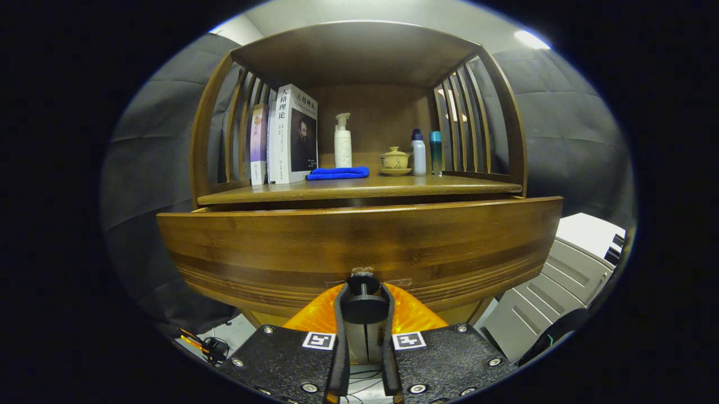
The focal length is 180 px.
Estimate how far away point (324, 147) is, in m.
0.529
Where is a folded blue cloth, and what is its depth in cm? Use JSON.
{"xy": [337, 173], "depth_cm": 40.3}
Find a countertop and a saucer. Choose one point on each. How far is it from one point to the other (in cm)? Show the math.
Countertop: pixel (359, 189), depth ~ 21.7 cm
Saucer: pixel (395, 172), depth ~ 43.5 cm
Difference across the image ~ 11.2 cm
Depth difference = 43.5 - 21.7 = 21.8 cm
Total distance = sqrt(difference across the image**2 + depth difference**2) = sqrt(11.2**2 + 21.8**2) = 24.5 cm
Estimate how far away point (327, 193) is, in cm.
21.5
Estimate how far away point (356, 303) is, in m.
0.109
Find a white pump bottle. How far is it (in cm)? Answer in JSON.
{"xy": [342, 141], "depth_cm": 42.6}
